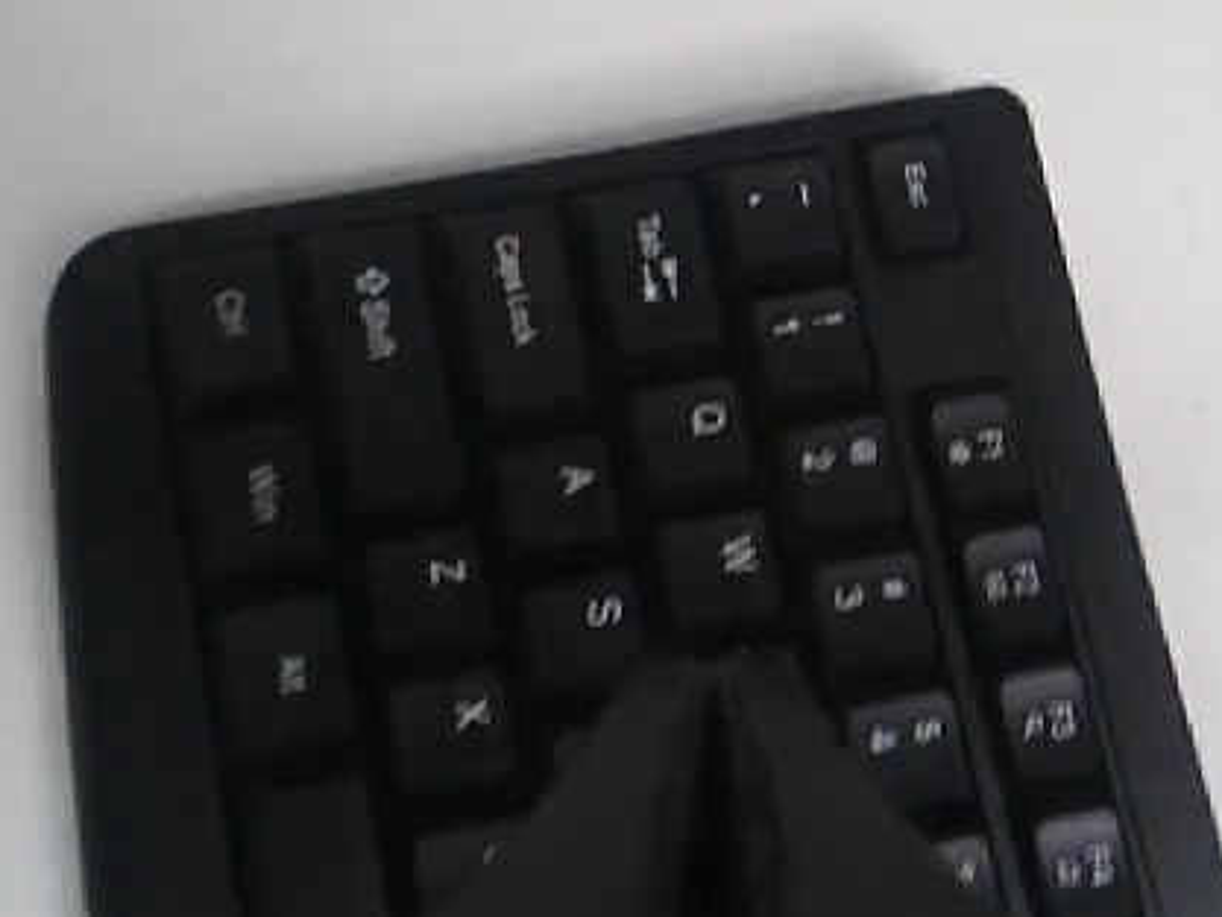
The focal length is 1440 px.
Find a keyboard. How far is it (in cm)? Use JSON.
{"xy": [423, 452], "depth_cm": 19.4}
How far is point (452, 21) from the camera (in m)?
0.227
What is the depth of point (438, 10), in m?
0.228
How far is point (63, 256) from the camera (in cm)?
21.5
